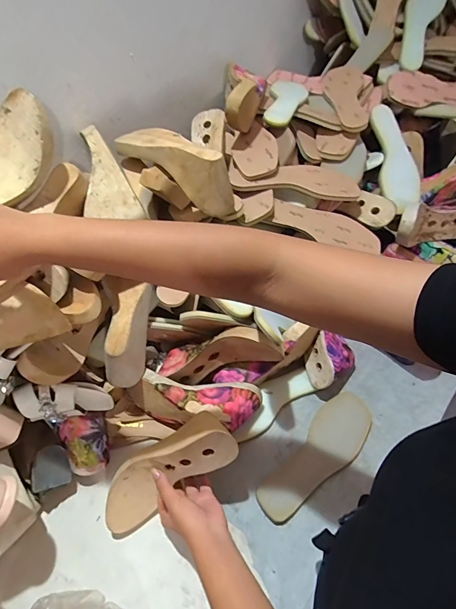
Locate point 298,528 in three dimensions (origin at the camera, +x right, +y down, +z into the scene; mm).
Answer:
(104, 328, 522)

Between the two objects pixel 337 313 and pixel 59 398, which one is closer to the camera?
pixel 337 313

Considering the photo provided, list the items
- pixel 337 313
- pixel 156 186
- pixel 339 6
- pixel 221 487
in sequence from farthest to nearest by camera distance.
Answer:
1. pixel 339 6
2. pixel 221 487
3. pixel 156 186
4. pixel 337 313

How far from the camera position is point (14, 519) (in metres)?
0.48

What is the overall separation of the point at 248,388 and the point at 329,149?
494mm

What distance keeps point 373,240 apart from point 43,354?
562 millimetres

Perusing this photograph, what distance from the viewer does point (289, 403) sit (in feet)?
2.09

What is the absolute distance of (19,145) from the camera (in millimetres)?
431

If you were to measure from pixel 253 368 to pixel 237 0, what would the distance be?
956 mm

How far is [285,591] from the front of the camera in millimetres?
474

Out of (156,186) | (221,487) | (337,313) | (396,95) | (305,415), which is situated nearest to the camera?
(337,313)

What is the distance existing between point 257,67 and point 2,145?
2.787ft

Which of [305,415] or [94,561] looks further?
[305,415]

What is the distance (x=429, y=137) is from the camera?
863mm

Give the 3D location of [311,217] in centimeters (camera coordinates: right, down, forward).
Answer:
(15.1, -15.8, 64.3)

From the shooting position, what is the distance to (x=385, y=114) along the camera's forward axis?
0.74m

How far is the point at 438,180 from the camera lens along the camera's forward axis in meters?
0.70

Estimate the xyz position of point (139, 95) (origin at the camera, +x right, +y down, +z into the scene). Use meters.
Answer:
(-0.158, -0.372, 0.632)

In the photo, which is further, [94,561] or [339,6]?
[339,6]

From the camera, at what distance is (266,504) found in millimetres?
538

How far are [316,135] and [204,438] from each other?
2.130 feet

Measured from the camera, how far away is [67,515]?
54.0 centimetres

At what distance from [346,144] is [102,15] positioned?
47.1 centimetres
